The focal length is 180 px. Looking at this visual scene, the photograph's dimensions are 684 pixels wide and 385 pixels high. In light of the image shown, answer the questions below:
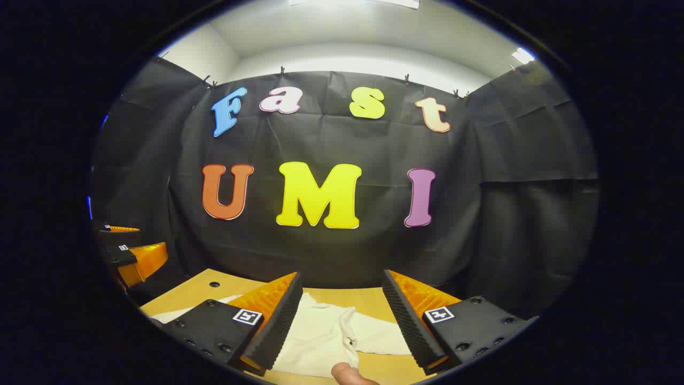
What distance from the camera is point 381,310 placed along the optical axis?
1.735ft

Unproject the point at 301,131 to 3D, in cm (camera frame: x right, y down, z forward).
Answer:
(-20.2, -35.7, 75.7)

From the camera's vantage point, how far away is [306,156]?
0.74 metres

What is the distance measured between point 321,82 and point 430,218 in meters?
1.06

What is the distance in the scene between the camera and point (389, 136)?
31.20 inches

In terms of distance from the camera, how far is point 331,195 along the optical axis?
28.84 inches

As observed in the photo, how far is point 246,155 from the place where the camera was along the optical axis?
70.2 cm

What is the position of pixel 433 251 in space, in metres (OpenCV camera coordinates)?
(0.477, 0.322, 0.768)

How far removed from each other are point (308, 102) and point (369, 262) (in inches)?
38.57

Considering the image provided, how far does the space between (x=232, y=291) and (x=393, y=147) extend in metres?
1.08

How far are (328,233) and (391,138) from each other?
23.63 inches

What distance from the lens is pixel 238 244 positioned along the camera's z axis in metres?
0.68

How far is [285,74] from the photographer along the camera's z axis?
0.78 m

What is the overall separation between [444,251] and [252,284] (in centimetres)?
100.3

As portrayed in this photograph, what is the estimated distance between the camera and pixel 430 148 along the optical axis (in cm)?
78.8

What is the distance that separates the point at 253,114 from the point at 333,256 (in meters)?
0.91

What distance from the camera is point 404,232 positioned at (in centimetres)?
75.4

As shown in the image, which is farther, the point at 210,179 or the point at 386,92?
the point at 386,92

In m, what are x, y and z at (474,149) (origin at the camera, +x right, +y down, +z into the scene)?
(0.799, -0.324, 0.777)
